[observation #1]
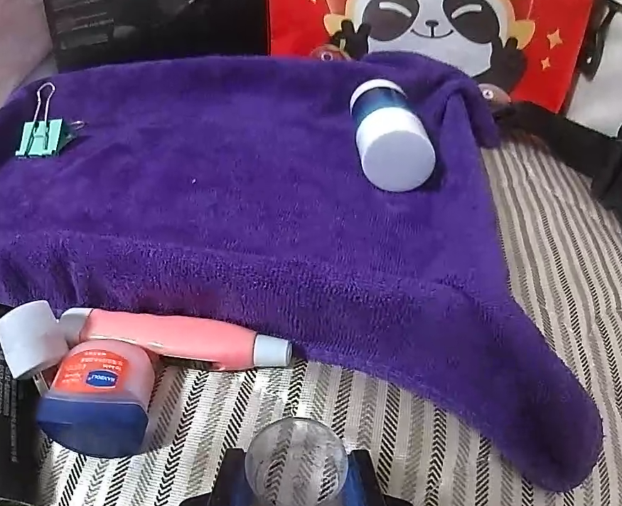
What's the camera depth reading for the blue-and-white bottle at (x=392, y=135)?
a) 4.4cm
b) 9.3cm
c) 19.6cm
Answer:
c
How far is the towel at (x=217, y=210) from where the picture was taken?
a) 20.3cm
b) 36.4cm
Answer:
a
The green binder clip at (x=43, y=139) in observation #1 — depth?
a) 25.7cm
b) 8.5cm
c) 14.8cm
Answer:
a
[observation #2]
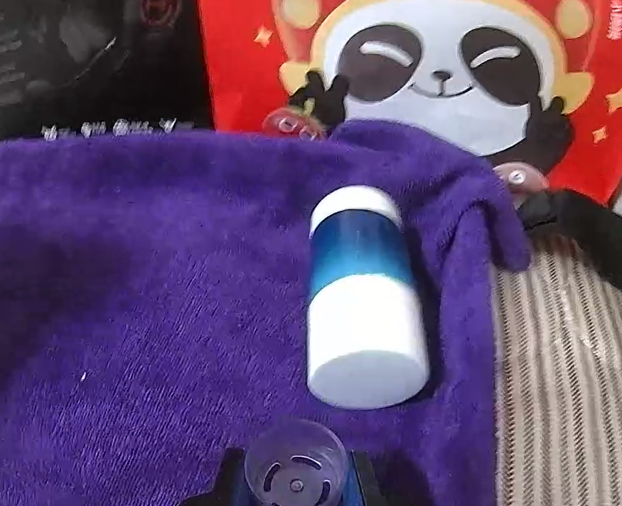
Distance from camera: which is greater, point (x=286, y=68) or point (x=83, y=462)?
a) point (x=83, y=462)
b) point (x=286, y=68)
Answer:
b
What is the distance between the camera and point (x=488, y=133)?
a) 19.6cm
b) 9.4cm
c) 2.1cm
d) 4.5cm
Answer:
a
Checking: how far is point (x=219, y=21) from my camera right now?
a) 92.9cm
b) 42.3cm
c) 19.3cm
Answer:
c
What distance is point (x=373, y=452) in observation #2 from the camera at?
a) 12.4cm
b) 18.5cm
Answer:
a
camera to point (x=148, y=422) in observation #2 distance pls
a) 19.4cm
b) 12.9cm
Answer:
b
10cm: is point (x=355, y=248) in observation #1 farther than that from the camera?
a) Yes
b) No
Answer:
a
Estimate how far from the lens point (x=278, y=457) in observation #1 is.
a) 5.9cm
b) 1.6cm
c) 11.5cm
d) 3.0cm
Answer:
c
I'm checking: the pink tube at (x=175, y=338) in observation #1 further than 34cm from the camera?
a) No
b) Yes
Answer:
a
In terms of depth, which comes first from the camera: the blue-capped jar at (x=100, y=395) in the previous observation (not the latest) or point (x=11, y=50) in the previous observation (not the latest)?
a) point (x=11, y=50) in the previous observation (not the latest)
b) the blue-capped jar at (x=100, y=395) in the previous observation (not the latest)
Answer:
b
